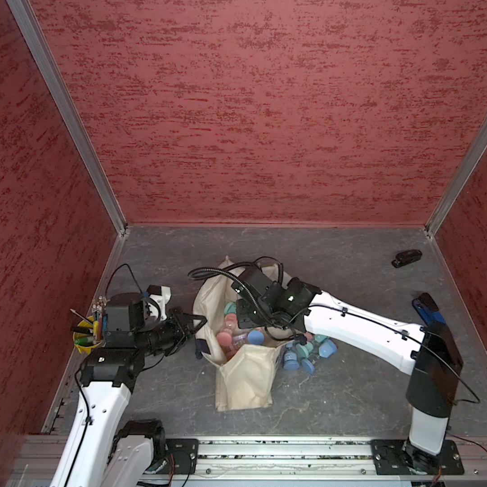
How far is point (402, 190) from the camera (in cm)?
114.2
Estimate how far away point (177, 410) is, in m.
0.82
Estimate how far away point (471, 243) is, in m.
1.05
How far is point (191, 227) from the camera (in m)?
1.23
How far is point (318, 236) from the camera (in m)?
1.21
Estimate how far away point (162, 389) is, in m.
0.85
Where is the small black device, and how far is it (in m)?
(403, 258), 1.100 m
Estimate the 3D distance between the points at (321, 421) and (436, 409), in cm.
38.8
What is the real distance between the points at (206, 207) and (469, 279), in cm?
92.7
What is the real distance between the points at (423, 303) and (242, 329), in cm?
59.6
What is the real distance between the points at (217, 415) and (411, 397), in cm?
50.3
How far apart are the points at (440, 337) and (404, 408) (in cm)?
46.4
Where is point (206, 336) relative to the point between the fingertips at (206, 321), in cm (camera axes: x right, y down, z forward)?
0.2, 2.9, -1.6
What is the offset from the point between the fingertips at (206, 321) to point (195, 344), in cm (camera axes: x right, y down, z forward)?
-1.6, 3.9, -4.9
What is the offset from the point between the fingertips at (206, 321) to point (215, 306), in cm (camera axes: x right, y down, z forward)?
0.8, -2.2, 8.1
